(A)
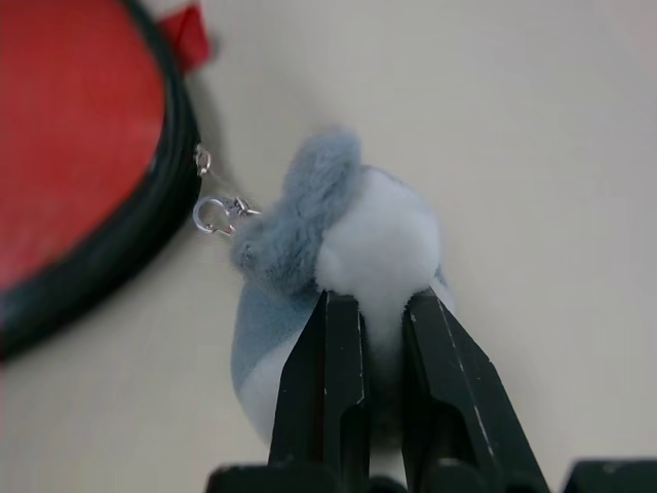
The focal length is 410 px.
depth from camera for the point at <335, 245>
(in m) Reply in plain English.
It's about 0.078 metres away.
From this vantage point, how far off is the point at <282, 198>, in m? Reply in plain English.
The point at <282, 198> sits about 0.083 metres away.
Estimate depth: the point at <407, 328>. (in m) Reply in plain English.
That's 0.073 metres.
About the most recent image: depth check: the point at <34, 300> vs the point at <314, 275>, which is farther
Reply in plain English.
That's the point at <34, 300>.
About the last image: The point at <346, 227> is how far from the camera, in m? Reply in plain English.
Looks like 0.078 metres.
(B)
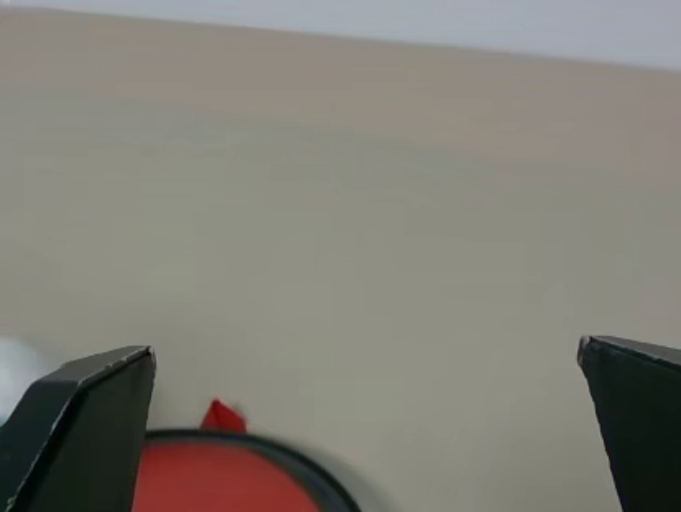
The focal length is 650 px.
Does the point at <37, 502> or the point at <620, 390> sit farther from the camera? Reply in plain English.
It would be the point at <620, 390>.
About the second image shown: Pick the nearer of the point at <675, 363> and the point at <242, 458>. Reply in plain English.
The point at <675, 363> sits closer.
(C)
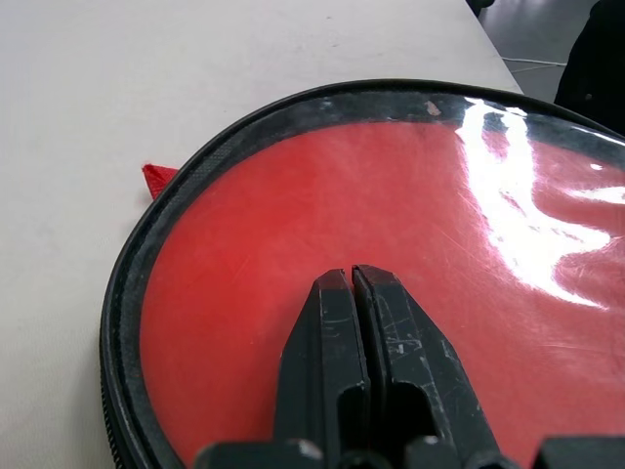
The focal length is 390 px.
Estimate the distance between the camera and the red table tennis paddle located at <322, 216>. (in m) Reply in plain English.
Somewhere near 0.129 metres.
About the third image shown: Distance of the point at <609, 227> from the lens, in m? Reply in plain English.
That's 0.126 metres.
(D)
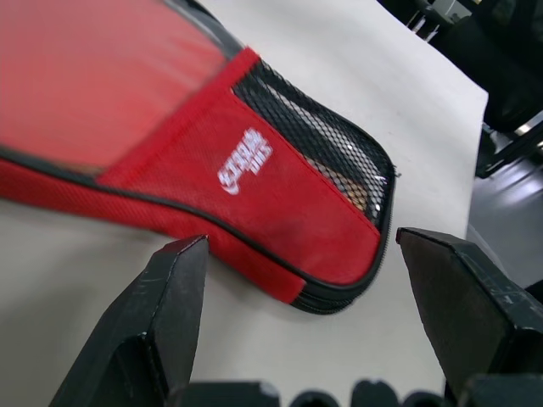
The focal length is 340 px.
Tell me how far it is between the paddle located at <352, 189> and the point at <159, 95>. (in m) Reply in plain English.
Looks like 0.108 metres.
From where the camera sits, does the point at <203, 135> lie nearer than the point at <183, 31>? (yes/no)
yes
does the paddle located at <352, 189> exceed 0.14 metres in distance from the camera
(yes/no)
yes
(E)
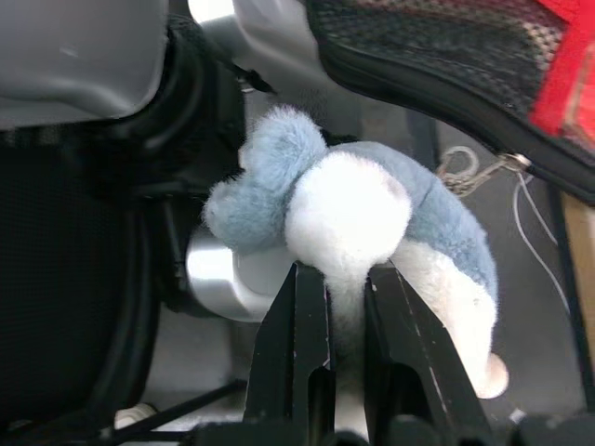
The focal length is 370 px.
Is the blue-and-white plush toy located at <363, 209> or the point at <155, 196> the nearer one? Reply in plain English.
The blue-and-white plush toy located at <363, 209> is the nearer one.
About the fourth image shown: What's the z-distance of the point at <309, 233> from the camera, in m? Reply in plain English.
Somewhere near 0.149 metres.
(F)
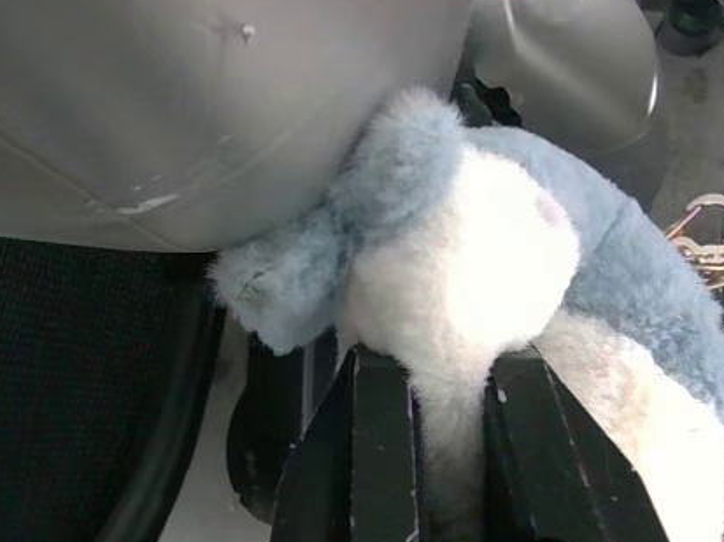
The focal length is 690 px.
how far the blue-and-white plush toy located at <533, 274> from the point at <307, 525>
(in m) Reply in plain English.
Roughly 0.042 metres in a straight line.
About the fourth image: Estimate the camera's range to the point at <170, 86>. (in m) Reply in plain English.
0.165 metres from the camera.
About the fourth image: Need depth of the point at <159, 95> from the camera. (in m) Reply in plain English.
It's roughly 0.158 metres from the lens.
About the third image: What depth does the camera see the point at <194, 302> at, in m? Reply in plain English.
Maybe 0.106 metres.
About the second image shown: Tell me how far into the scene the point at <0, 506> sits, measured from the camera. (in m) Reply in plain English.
0.057 metres, roughly.
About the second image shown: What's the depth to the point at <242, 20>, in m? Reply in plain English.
The point at <242, 20> sits about 0.767 metres away.
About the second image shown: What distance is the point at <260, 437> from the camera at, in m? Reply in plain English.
0.286 metres from the camera.
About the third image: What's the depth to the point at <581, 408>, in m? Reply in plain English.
Depth: 0.095 metres.
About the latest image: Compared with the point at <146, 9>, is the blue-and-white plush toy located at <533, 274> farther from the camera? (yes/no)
yes
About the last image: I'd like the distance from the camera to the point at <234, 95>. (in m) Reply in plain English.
The depth is 0.074 metres.
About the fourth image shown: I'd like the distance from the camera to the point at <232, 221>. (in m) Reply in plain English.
About 0.132 metres from the camera.
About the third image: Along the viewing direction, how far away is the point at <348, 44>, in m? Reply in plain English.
0.239 metres.
